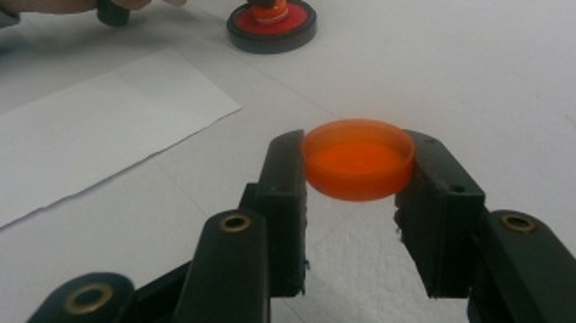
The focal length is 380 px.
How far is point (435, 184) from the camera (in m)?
0.076
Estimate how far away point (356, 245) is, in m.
0.160
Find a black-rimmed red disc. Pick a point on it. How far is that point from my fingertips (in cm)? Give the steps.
Where the fingertips would meet: at (348, 163), depth ≈ 11.2 cm
Black-rimmed red disc: at (280, 37), depth ≈ 26.8 cm
Forward = object depth - fingertip depth = 26.8 - 11.2 = 15.6 cm
Right of the fingertips ≈ -3.6 cm
Down from the fingertips ≈ -8.0 cm
Straight-line distance = √(forward² + right² + down²) = √(15.6² + (-3.6)² + (-8.0)²) = 17.9 cm
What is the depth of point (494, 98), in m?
0.225
